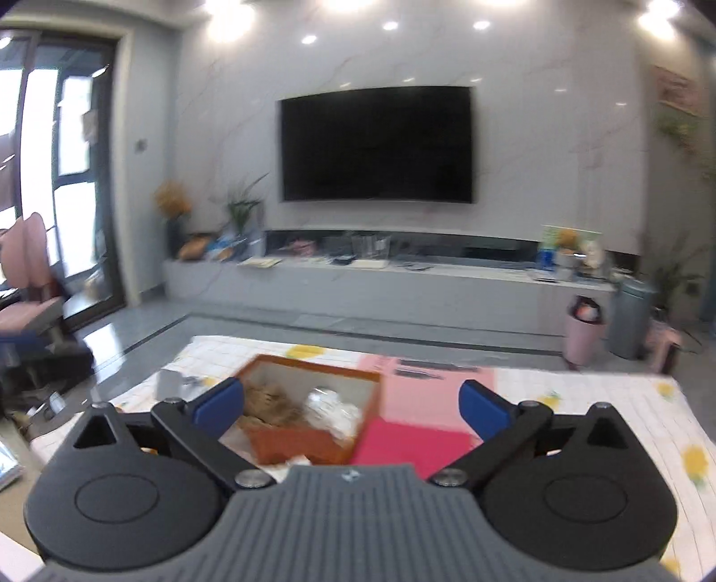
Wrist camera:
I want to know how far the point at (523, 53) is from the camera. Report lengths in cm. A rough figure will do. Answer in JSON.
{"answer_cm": 136}
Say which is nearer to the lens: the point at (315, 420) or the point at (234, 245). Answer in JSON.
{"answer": "point at (315, 420)"}
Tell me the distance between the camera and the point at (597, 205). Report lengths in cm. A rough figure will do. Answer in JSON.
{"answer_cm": 153}
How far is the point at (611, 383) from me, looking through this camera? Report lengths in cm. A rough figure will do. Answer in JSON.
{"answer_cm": 55}
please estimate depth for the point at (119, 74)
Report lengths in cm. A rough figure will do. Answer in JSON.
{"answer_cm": 162}
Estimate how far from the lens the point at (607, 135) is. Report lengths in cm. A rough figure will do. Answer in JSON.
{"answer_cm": 136}
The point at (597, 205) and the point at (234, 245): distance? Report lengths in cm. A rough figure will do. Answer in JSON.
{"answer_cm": 232}
